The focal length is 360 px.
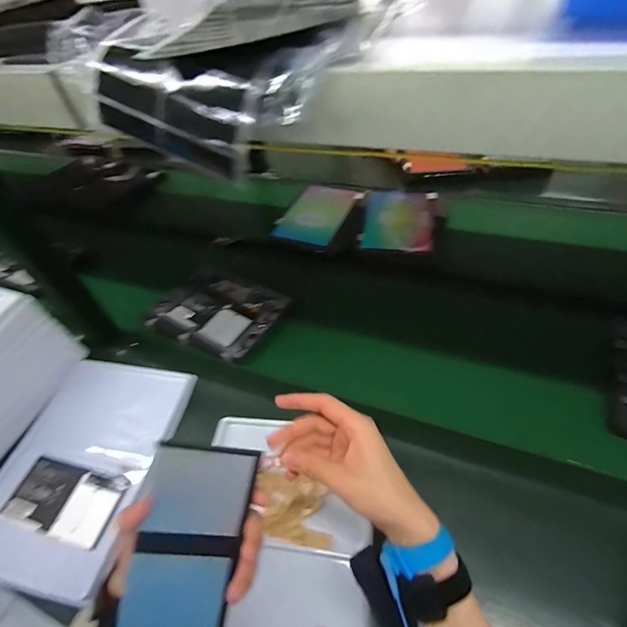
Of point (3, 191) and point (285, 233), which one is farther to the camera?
point (3, 191)

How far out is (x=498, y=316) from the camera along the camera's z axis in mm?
674

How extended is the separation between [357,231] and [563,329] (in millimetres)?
445

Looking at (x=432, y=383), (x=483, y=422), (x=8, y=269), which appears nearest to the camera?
(x=483, y=422)

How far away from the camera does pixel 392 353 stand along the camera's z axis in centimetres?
72.8

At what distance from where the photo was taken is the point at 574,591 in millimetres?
407

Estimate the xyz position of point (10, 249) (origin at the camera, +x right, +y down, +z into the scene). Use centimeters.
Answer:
(-127.7, -26.9, 149.8)

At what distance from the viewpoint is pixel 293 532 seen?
463 millimetres

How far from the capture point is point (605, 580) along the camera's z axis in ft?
1.34

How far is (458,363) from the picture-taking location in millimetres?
674

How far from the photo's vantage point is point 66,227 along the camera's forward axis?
1.56 metres

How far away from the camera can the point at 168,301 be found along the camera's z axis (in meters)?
0.75

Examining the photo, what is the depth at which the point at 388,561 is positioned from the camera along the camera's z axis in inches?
12.69

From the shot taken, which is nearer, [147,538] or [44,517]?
[147,538]

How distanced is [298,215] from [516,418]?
0.64 metres

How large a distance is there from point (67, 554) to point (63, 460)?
6.18 inches

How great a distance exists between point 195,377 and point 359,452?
0.40 m

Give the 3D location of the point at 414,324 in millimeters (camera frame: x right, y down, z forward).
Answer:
(208, 22, 729)

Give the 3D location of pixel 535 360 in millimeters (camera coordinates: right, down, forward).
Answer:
(381, 80, 610)

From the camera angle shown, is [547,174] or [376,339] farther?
[547,174]

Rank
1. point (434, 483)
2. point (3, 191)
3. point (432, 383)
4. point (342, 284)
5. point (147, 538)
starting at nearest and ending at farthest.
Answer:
point (147, 538), point (434, 483), point (432, 383), point (342, 284), point (3, 191)

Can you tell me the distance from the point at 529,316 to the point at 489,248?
18.8cm

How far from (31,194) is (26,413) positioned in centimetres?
119.4
